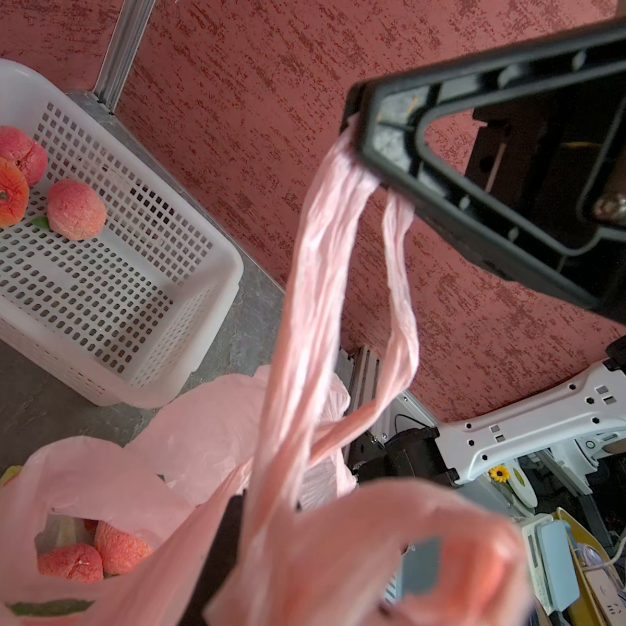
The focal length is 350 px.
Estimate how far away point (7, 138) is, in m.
0.389
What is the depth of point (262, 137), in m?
0.659
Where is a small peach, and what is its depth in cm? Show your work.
Location: (77, 209)
Endpoints: (63, 235), (88, 185)
Size in the image = sqrt((88 - 63)^2 + (235 - 185)^2) = 56 px
True size: about 6.2 cm
Distance = focal length * true size / size in the image = 350 * 6.2 / 56 = 38.8 cm
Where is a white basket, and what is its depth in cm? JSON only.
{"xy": [112, 307], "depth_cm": 42.9}
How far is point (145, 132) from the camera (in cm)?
73.4
